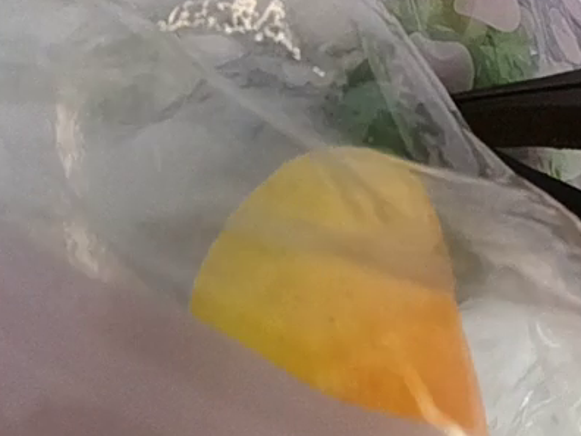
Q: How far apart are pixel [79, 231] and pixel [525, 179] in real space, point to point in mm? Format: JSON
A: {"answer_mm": 126}
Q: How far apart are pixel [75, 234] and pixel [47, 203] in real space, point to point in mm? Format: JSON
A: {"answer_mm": 13}
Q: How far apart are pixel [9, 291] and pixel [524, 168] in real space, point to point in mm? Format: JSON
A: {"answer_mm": 146}
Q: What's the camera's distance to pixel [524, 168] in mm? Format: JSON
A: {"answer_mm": 122}
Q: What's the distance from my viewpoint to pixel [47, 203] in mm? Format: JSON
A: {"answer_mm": 135}
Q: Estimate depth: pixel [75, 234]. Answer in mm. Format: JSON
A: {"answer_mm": 137}
